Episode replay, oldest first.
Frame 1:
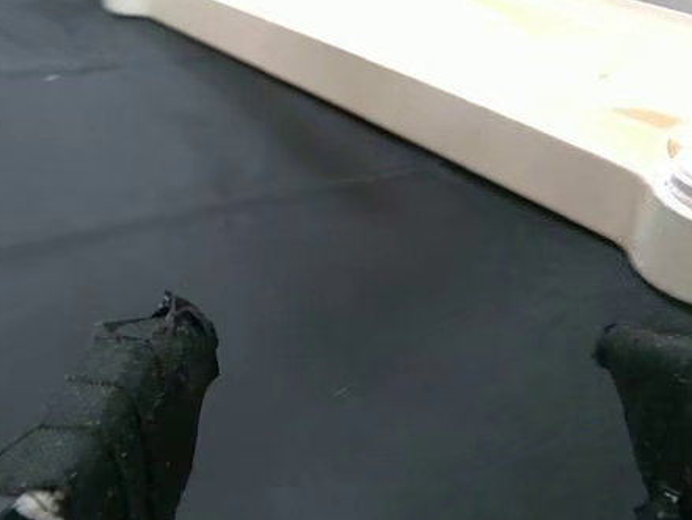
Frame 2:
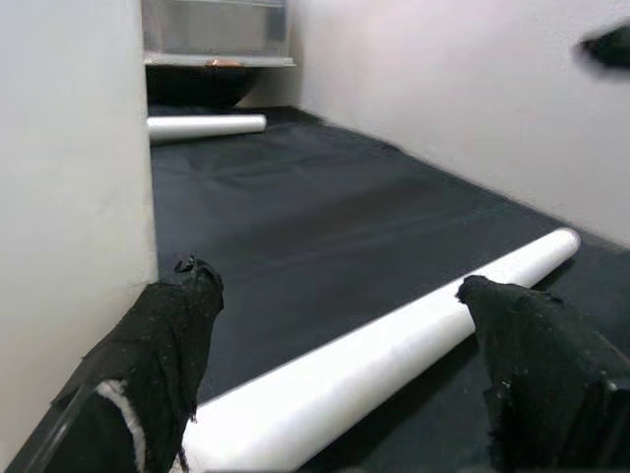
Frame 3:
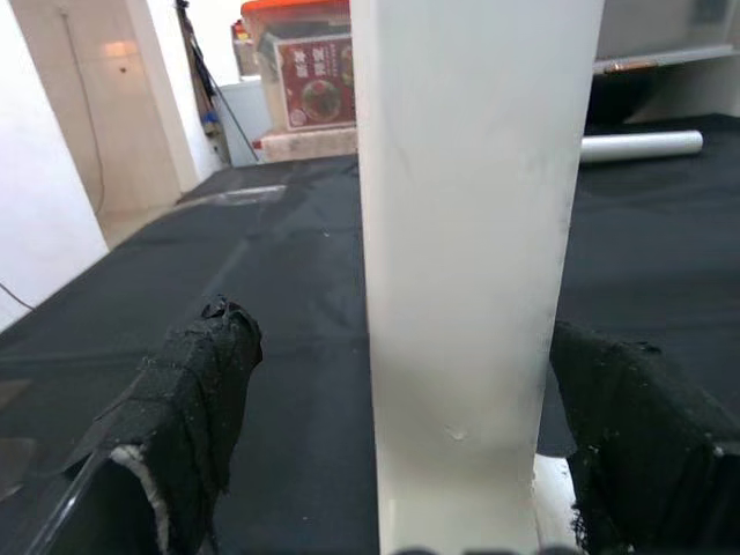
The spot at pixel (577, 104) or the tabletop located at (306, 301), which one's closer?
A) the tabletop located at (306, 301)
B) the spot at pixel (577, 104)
B

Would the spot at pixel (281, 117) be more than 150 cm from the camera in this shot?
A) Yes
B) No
B

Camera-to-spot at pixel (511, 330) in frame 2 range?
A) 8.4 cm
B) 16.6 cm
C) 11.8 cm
A

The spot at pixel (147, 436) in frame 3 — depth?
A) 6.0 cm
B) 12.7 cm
A

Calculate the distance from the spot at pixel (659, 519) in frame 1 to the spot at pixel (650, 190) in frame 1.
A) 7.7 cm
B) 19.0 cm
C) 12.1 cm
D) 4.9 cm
B

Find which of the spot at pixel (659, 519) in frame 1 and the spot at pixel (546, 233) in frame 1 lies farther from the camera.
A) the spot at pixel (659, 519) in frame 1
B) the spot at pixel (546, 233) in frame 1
B

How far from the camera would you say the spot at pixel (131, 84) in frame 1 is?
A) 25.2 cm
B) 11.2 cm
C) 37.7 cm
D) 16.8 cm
C

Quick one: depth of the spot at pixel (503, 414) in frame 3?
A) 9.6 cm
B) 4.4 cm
A

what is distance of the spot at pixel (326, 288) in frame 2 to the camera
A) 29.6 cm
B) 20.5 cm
A

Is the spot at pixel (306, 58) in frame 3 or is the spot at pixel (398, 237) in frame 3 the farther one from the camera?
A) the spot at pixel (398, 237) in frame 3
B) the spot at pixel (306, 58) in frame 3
B

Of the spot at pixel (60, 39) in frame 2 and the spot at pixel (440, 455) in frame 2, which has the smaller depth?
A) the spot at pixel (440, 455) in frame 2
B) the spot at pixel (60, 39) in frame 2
B

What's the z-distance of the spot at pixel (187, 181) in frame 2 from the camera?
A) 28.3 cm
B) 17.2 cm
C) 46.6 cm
C

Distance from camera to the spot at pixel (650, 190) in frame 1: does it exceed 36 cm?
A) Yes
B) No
B

